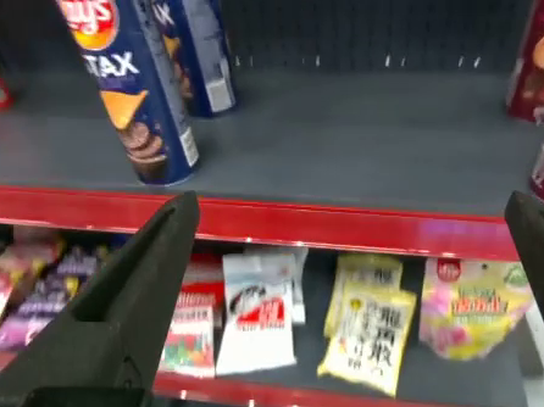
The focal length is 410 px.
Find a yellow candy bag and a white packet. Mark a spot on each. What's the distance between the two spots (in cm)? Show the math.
Yellow candy bag: at (362, 360), depth ≈ 68.0 cm
White packet: at (256, 345), depth ≈ 70.8 cm
Offset in the image plane ≈ 18.3 cm
Depth offset = 70.8 - 68.0 = 2.8 cm
Total distance = √(offset in the image plane² + depth offset²) = √(18.3² + 2.8²) = 18.5 cm
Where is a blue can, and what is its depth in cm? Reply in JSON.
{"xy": [114, 24], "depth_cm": 28.5}
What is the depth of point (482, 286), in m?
0.598
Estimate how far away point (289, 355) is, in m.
0.701
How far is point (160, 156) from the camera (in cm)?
36.2
